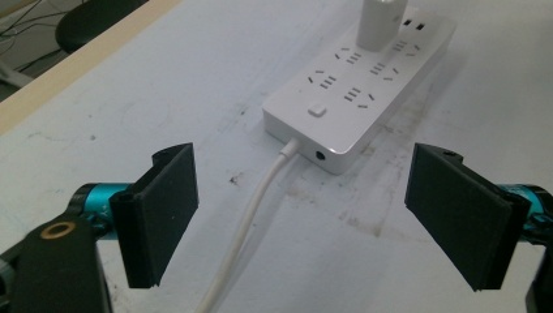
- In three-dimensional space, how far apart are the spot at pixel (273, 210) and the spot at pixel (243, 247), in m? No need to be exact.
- 0.04 meters.
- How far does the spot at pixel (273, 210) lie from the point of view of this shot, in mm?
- 220 millimeters.
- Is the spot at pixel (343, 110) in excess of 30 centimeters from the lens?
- No.
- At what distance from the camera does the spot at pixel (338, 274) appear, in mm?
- 190 millimeters.
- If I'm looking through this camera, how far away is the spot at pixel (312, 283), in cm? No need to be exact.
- 19 centimeters.
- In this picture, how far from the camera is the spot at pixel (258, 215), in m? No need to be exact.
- 0.22 meters.
